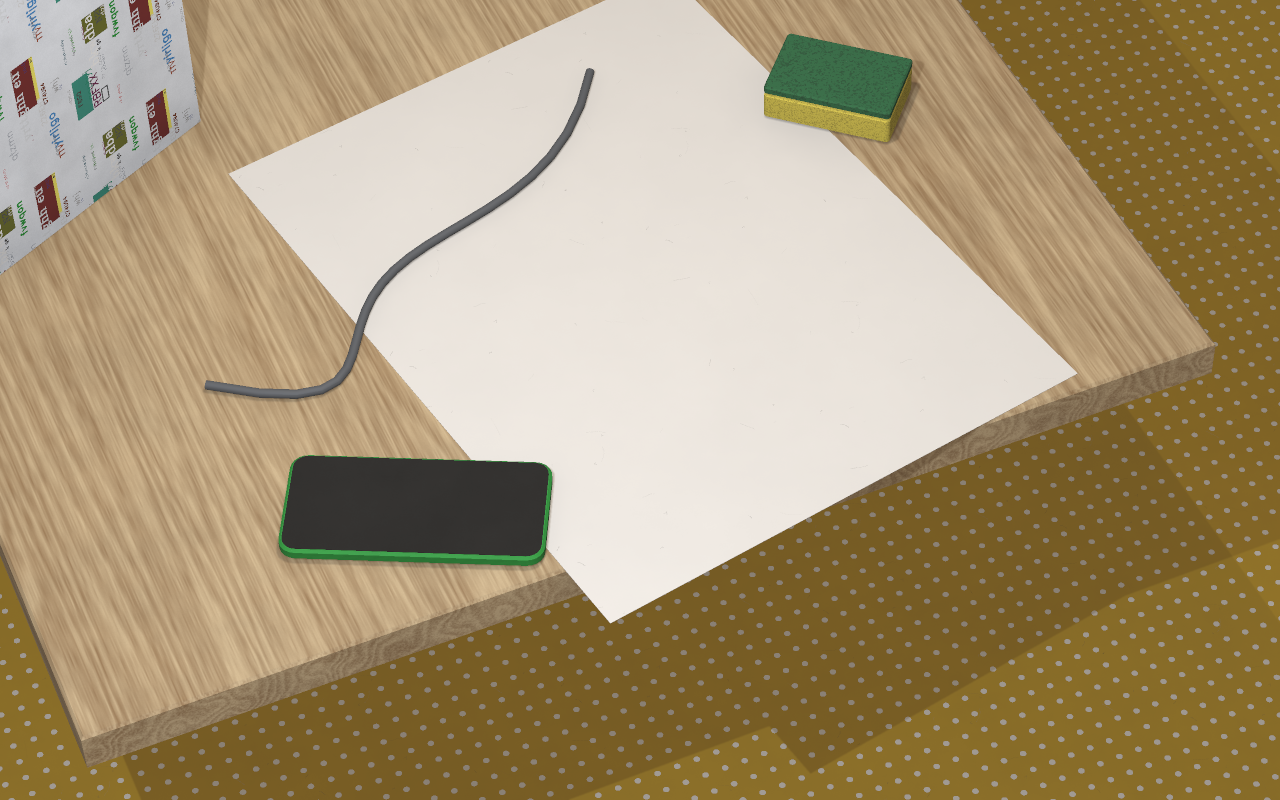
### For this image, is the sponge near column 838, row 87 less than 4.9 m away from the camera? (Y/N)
Y

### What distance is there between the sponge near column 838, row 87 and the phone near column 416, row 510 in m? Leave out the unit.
0.43

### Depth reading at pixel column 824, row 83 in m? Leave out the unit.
2.36

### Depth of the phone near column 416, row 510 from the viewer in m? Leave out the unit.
2.14

